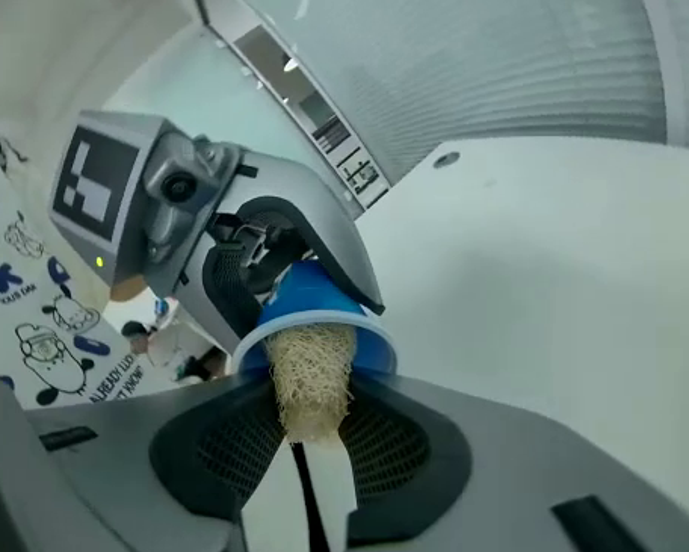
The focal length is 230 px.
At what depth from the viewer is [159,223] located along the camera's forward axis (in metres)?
0.092

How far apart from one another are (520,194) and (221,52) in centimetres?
207.7

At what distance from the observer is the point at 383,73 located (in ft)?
1.670

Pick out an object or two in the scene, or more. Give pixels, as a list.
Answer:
- cup (318, 304)

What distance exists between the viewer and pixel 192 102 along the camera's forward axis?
1166mm

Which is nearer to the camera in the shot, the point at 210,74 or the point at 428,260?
the point at 428,260

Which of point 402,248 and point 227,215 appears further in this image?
point 402,248

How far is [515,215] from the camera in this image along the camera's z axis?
25.4cm

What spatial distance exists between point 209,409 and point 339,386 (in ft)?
0.166

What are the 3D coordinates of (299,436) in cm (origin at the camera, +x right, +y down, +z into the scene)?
(-1.7, 7.0, 8.8)

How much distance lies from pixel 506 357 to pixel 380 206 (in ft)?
1.305

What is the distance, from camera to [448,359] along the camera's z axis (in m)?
0.212

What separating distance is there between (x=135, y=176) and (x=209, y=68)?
2.001m

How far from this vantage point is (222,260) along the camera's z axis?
11.7 cm

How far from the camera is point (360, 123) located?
2.721 feet

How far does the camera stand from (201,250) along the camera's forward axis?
10.8 cm

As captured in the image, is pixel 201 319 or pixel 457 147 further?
pixel 457 147

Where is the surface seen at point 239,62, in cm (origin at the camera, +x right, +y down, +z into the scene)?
(-74.7, -158.1, 115.4)
